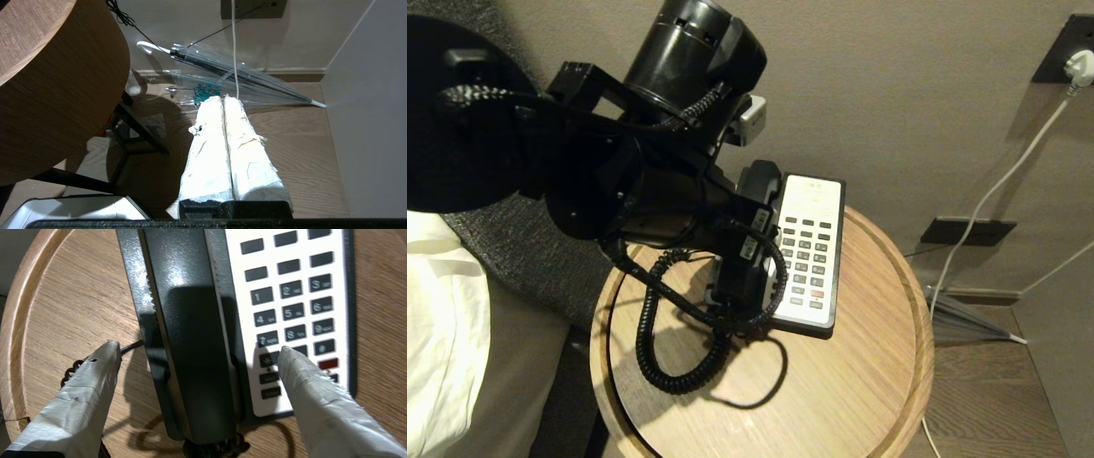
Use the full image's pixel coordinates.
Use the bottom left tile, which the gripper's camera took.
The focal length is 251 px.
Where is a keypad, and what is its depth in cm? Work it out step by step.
Pixel: (291, 302)
Edges: (238, 320), (348, 315)
Size in the image = √((348 − 238)² + (320 − 315)²) = 110 px
Physical size ≈ 7.7 cm
Distance from the camera = focal length × physical size / size in the image = 251 × 7.7 / 110 = 17.6 cm
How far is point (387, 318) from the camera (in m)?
0.239
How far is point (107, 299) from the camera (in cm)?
22.1
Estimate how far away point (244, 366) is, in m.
0.185
